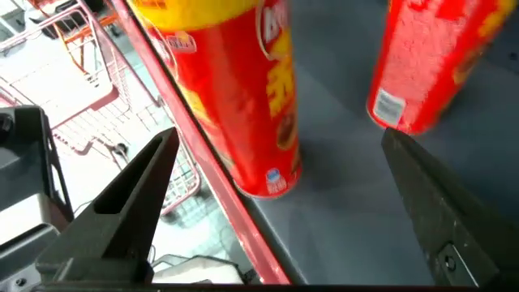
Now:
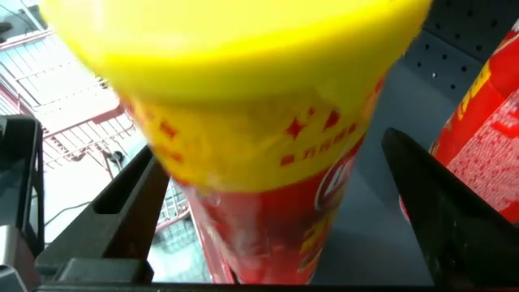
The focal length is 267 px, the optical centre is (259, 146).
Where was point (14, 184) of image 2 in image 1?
[34, 162]
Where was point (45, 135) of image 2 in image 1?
[50, 125]
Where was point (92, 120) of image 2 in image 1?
[90, 107]
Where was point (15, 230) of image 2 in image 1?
[45, 197]
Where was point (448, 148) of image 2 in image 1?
[388, 40]
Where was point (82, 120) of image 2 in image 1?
[81, 109]
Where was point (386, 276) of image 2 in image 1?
[359, 165]
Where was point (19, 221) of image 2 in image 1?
[46, 189]
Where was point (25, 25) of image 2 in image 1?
[2, 34]
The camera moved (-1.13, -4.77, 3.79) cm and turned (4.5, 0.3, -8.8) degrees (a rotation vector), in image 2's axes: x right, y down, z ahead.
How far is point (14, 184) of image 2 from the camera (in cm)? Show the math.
Same point in image 1: (34, 162)
Lens distortion: small
Without the rotation = (34, 162) rotated by (-4.5, -0.3, 8.8) degrees = (30, 148)
Shift in y = 148 - 184 = -36 px
Pixels from centre = 148 - 146 = 2 px
Depth = (focal length * move down - pixels from centre * move ahead) / shift = (267 * (-4.77) - 2 * 3.79) / (-36) = (-1273.59 - 7.58) / (-36) = -1281.17 / (-36) = 35.6 cm
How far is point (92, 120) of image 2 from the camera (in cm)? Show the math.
Same point in image 1: (90, 107)
Lens distortion: small
Without the rotation = (90, 107) rotated by (-4.5, -0.3, 8.8) degrees = (96, 103)
Shift in y = 103 - 120 = -17 px
Pixels from centre = 103 - 146 = -43 px
Depth = (focal length * move down - pixels from centre * move ahead) / shift = (267 * (-4.77) - (-43) * 3.79) / (-17) = (-1273.59 - (-162.97)) / (-17) = -1110.62 / (-17) = 65.3 cm
